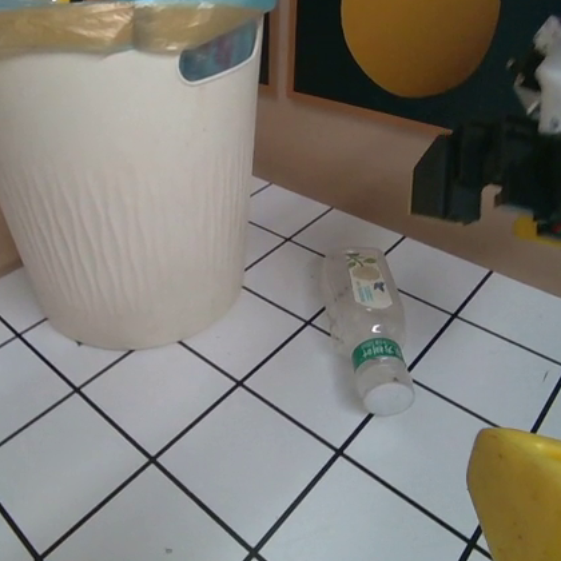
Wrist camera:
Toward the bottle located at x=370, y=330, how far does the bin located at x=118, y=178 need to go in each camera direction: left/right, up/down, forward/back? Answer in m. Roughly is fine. 0.20 right, then 0.11 down, then 0.07 forward
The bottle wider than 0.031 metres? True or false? True
